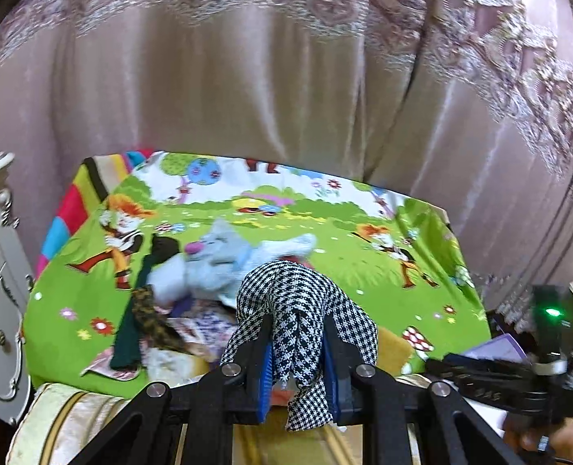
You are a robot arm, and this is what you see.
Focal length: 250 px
1. From this vantage point, how far off is the point at (464, 128)?
60.0 cm
2. So how far away from us is the houndstooth cloth seen at (300, 304) in this picture?
10.3 cm
3. Distance from camera: which is greater, the point at (208, 287) or the point at (479, 354)?
the point at (479, 354)
4. Is it the point at (345, 418) or the point at (212, 210) that's closer to the camera?
the point at (345, 418)
5. Depth estimate for the point at (251, 302), please.
12.5 cm
6. Let me know the depth of the point at (309, 325).
9.6 cm
